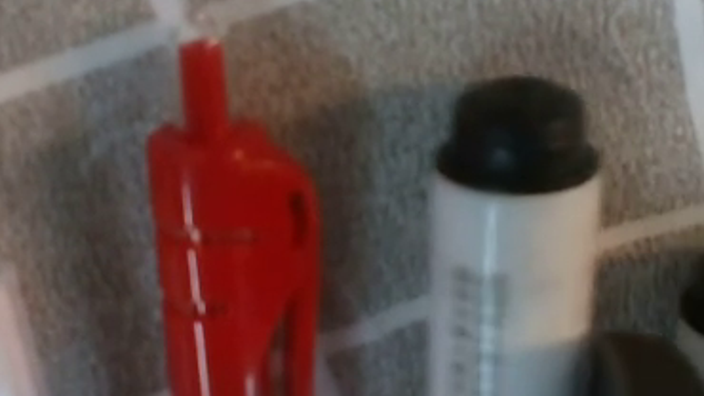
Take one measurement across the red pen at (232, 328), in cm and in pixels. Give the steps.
Physical size: about 1.5 cm
Endpoints: (166, 335), (314, 321)
Size in pixels = sqrt((314 - 166)^2 + (335 - 321)^2) = 149 px
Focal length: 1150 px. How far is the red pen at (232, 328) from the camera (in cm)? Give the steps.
Distance = focal length * physical size / size in pixels = 1150 * 1.5 / 149 = 11.6 cm
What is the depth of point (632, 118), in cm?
11.8
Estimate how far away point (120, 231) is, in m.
0.116
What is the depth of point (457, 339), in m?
0.112
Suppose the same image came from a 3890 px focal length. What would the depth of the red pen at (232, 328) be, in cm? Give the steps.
Distance = focal length * physical size / size in pixels = 3890 * 1.5 / 149 = 39.2 cm
